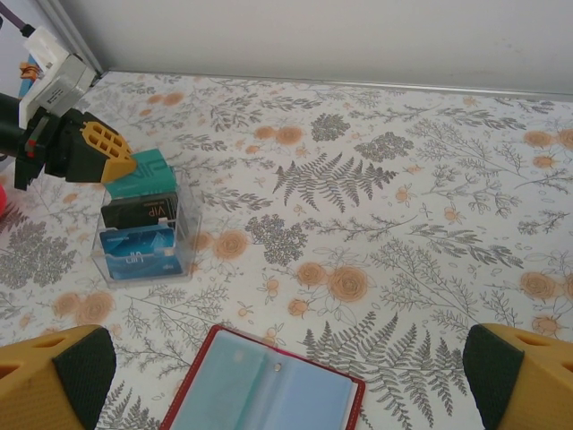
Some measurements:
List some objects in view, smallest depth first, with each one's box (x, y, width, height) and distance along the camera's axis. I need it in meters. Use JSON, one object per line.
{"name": "blue card", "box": [100, 224, 83, 56], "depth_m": 0.398}
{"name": "black card", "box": [101, 193, 76, 36], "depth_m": 0.410}
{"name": "clear plastic box", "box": [91, 171, 110, 117], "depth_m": 0.413}

